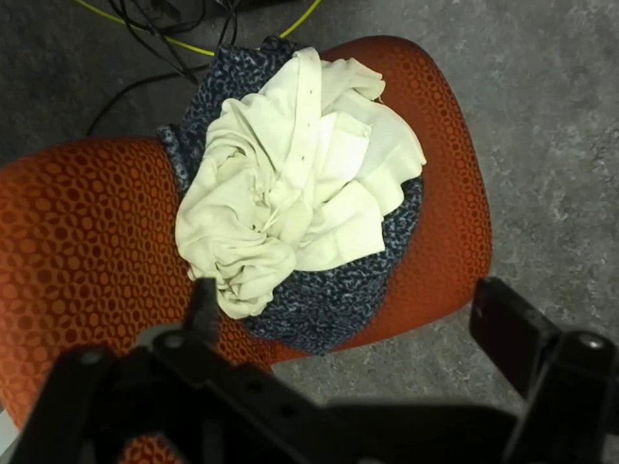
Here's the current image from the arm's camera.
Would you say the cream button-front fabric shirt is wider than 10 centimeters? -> Yep
